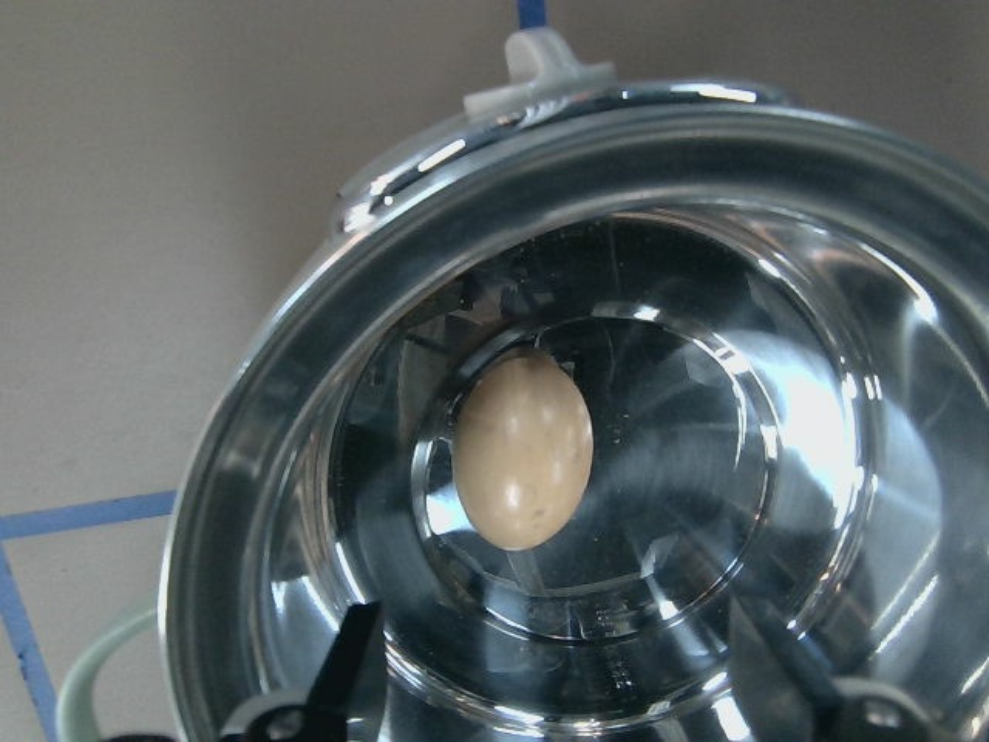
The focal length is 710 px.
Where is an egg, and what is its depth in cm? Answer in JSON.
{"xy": [523, 441], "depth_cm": 15.2}
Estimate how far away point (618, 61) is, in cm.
26.2
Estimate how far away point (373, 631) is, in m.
0.138
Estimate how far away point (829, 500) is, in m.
0.272
